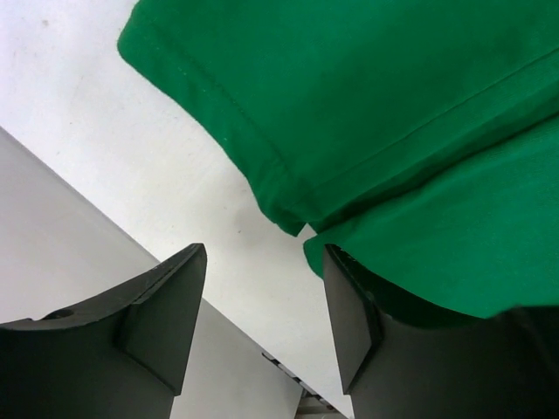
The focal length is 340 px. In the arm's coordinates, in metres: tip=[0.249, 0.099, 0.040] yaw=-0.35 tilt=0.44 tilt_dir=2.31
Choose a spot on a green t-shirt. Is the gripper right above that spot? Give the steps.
Green t-shirt: pixel (390, 126)
Going straight down, the gripper lands at: (276, 228)
Error right in the image ≈ 0.040 m
Error up in the image ≈ 0.053 m
Image right, in the arm's axes = (cos(yaw), sin(yaw)) = (cos(-0.35), sin(-0.35)) = (0.939, -0.343)
Image up, in the arm's axes = (-sin(yaw), cos(yaw)) = (0.343, 0.939)
Move = error right × image right + error up × image up = 0.040 × (0.939, -0.343) + 0.053 × (0.343, 0.939) = (0.056, 0.036) m
Goal = tip + move = (0.249, 0.099) + (0.056, 0.036) = (0.305, 0.135) m
Length of the move = √(0.056² + 0.036²) = 0.067 m
Lined up (within 0.02 m)? 0.067 ≥ 0.02, so no
